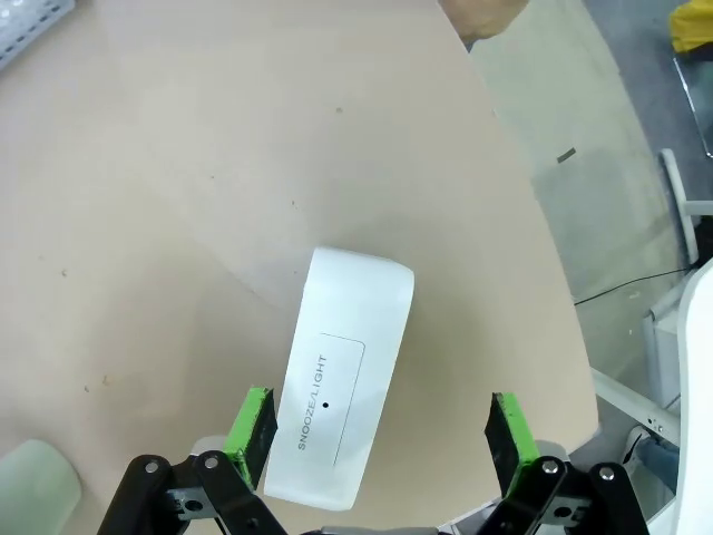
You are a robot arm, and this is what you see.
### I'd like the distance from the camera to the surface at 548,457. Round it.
~10 centimetres

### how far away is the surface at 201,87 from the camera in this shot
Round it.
~22 centimetres

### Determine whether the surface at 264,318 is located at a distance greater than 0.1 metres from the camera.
yep

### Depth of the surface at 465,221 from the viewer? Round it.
~24 centimetres

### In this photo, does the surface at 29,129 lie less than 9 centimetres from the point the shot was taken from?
nope

